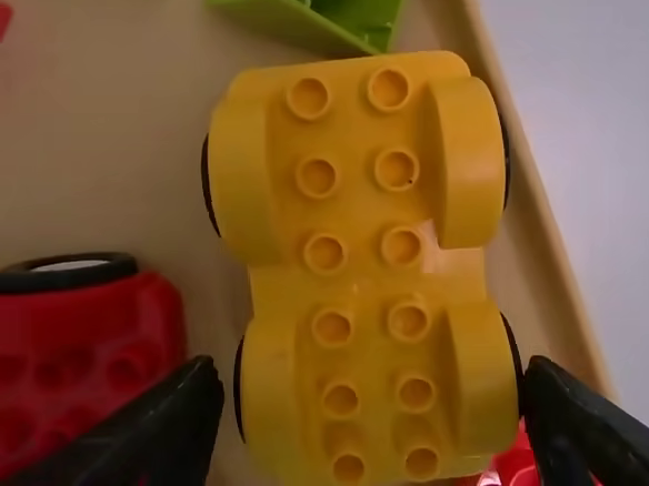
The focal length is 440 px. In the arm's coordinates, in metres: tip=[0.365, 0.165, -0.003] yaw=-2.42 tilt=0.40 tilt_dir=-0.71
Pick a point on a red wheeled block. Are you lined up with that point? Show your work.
Red wheeled block: at (90, 365)
Where the gripper would land: (367, 381)
Error right in the picture: about -0.061 m
Error up in the picture: about 0.003 m
Picture right, in the arm's axes = (cos(yaw), sin(yaw)) = (cos(-2.42), sin(-2.42)) = (-0.751, -0.661)
Picture up, in the arm's axes = (-sin(yaw), cos(yaw)) = (0.661, -0.751)
Move = error right * picture right + error up * picture up = -0.061 * (-0.751, -0.661) + 0.003 * (0.661, -0.751) = (0.048, 0.038) m
Goal = tip + move = (0.365, 0.165) + (0.048, 0.038) = (0.413, 0.203) m
Length of the move = sqrt(0.048^2 + 0.038^2) = 0.061 m
Lined up (within 0.02 m)? 0.061 >= 0.02, so no
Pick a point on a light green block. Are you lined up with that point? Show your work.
Light green block: at (261, 0)
Where the gripper would land: (367, 381)
Error right in the picture: about -0.020 m
Error up in the picture: about 0.079 m
Picture right, in the arm's axes = (cos(yaw), sin(yaw)) = (cos(-2.42), sin(-2.42)) = (-0.751, -0.661)
Picture up, in the arm's axes = (-sin(yaw), cos(yaw)) = (0.661, -0.751)
Move = error right * picture right + error up * picture up = -0.020 * (-0.751, -0.661) + 0.079 * (0.661, -0.751) = (0.067, -0.046) m
Goal = tip + move = (0.365, 0.165) + (0.067, -0.046) = (0.432, 0.119) m
Length of the move = sqrt(0.067^2 + (-0.046)^2) = 0.081 m
Lined up (within 0.02 m)? 0.081 >= 0.02, so no
